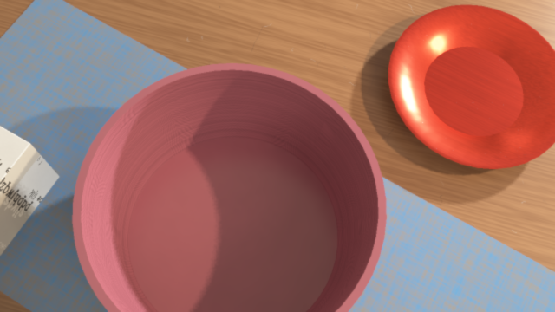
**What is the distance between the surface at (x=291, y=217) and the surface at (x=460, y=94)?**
16.9 cm

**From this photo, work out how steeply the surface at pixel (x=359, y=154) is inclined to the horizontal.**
88 degrees

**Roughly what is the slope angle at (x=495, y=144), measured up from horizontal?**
27 degrees

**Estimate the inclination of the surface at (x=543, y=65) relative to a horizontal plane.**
21 degrees

